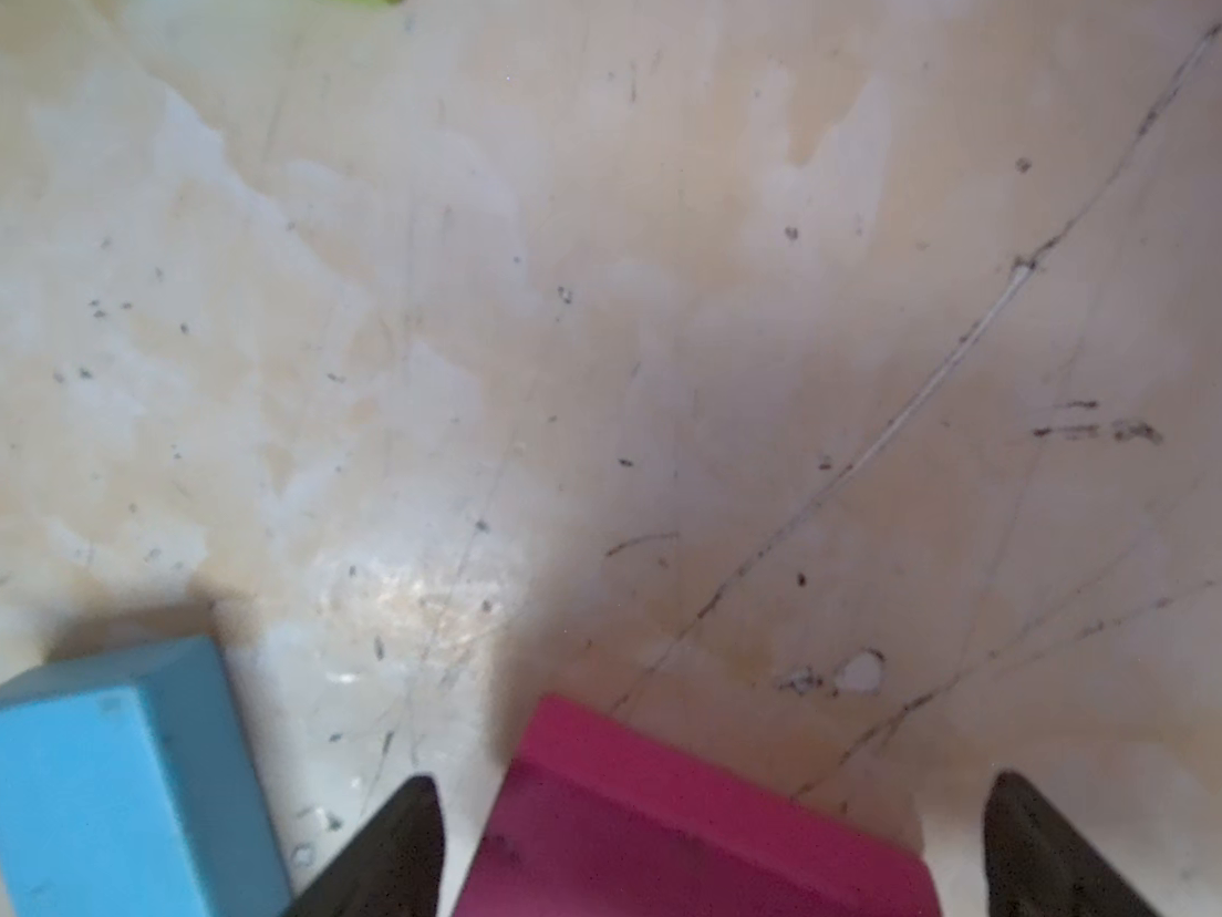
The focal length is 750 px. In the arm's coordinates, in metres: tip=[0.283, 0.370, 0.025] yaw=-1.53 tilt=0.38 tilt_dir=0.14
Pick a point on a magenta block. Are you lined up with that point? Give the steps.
Magenta block: at (704, 887)
Spot straight below the gripper: (704, 830)
Offset right in the image: about 0.001 m
Offset up in the image: about -0.007 m
Image right, in the arm's axes = (cos(yaw), sin(yaw)) = (cos(-1.53), sin(-1.53)) = (0.041, -0.999)
Image up, in the arm's axes = (-sin(yaw), cos(yaw)) = (0.999, 0.041)
Move = offset right * image right + offset up * image up = 0.001 * (0.041, -0.999) + (-0.007) * (0.999, 0.041) = (-0.007, -0.001) m
Goal = tip + move = (0.283, 0.370) + (-0.007, -0.001) = (0.276, 0.369) m
Length of the move = sqrt((-0.007)^2 + (-0.001)^2) = 0.007 m
Lined up (within 0.02 m)? 0.007 < 0.02, so yes
